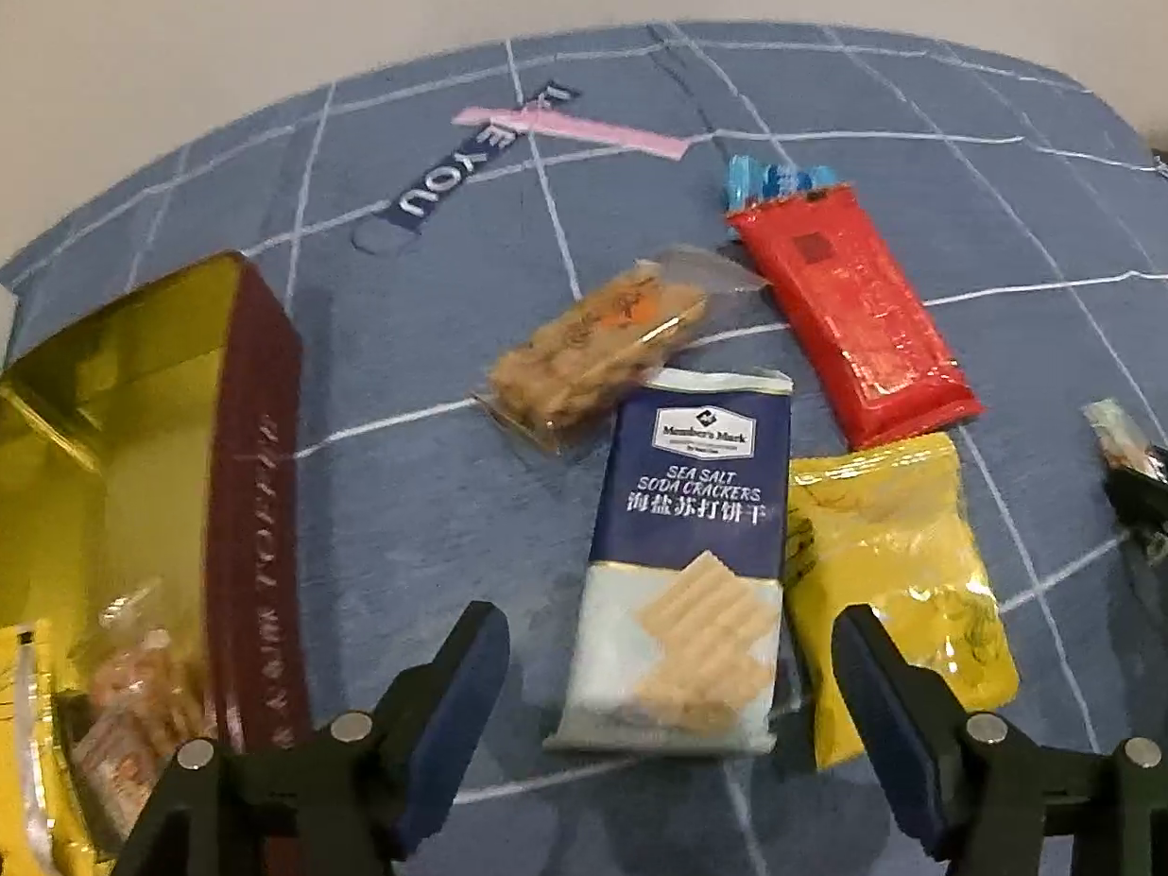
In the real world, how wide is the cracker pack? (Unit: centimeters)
5.2 cm
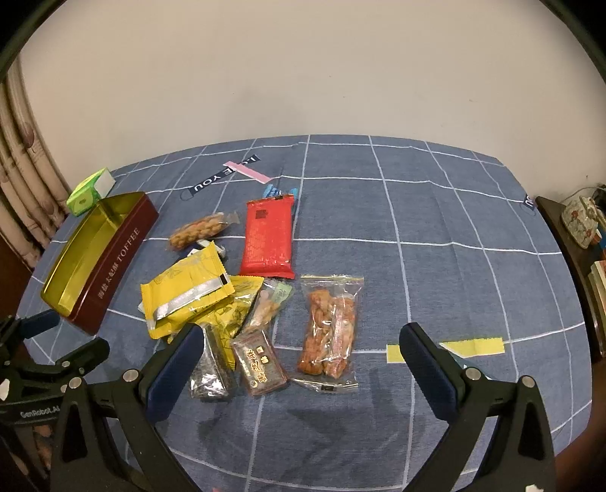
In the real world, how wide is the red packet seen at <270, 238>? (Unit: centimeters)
5.2 cm
